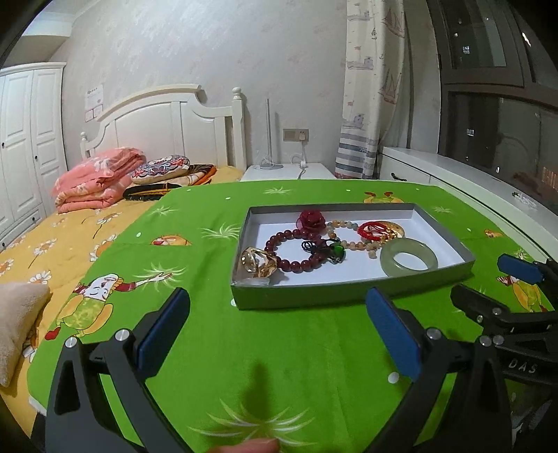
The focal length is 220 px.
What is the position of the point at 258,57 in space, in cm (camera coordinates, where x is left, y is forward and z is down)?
(13.1, 111.1, -116.5)

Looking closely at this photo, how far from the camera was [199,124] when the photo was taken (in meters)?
1.29

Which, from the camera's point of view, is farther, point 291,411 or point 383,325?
point 291,411

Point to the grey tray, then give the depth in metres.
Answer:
(349,296), 0.189 metres

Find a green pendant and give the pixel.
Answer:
[335,253]

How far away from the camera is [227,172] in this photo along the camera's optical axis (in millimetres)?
1299

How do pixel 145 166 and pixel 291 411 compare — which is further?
pixel 145 166

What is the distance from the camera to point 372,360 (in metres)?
0.14

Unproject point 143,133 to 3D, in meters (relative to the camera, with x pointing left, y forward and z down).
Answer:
(1.023, 1.280, -0.722)

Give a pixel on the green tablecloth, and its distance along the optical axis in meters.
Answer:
[279, 348], 0.158 meters

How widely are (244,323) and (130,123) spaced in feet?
5.79

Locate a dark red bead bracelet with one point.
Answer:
(296, 251)

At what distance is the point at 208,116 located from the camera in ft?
4.14

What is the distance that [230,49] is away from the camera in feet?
3.52

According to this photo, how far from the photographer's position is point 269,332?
173 mm

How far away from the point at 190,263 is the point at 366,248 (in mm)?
229

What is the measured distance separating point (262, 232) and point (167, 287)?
15.7cm

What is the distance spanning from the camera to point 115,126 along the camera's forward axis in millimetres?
1217

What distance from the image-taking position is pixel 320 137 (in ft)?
4.55

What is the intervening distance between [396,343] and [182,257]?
0.27 meters
